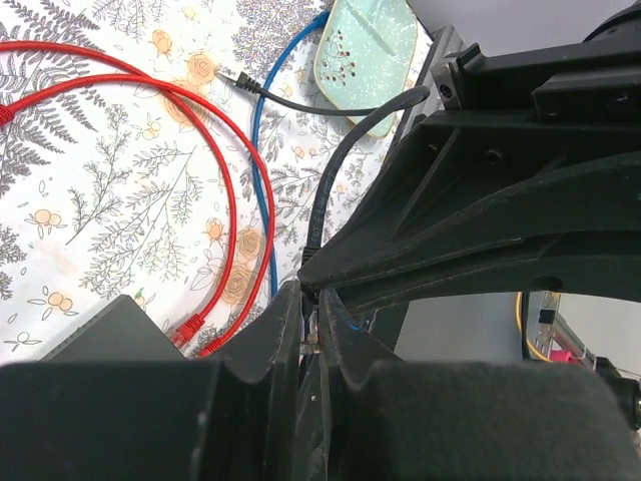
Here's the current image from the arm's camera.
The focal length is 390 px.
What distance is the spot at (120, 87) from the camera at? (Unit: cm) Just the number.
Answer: 32.2
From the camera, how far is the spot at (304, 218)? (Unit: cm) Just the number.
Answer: 43.2
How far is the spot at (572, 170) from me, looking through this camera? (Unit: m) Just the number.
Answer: 0.097
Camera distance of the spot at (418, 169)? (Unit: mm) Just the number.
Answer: 157
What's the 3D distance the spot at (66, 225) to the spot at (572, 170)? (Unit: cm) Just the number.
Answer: 31.7
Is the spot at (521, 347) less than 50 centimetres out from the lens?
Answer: no
